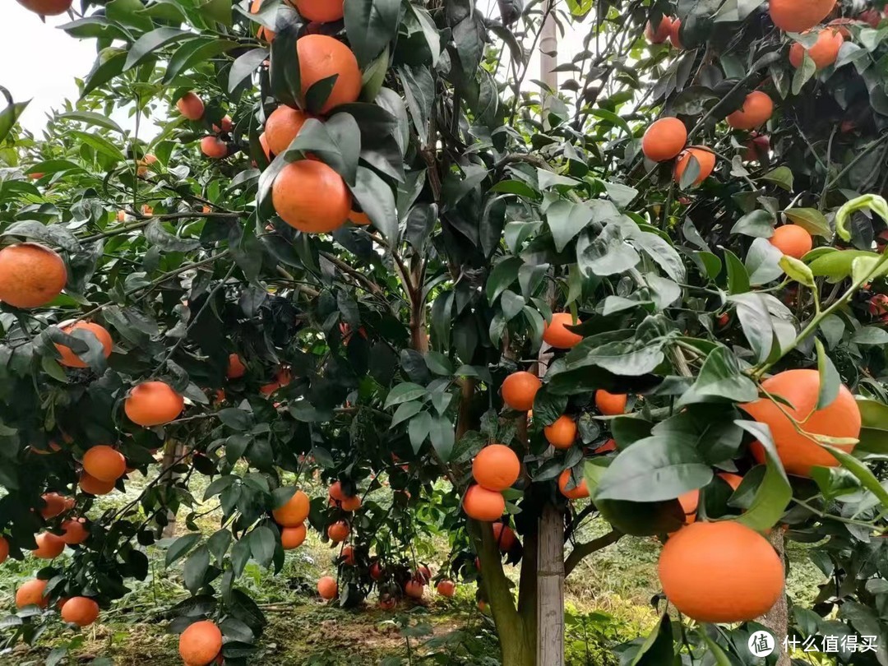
Could you estimate how far the ripe orange on branch at pixel column 720, row 572 is from the camera? No need to be exact. 42 cm
Does the tree branch at pixel column 589, row 548 lie beyond 200 cm of the camera? True or false? false
Next: the green leaf at pixel column 654, row 470 or the spot at column 80, row 266, which is closer to the camera? the green leaf at pixel column 654, row 470
Need depth of the spot at column 35, row 339 from the camera. No need to be exact. 86 cm
Between the spot at column 80, row 266 and the ripe orange on branch at pixel column 720, row 572, what's the distance? No need to be exact. 85 cm
Next, the distance between the spot at column 18, row 509 and the green leaf at pixel column 654, row 470. No need to be exact. 114 cm
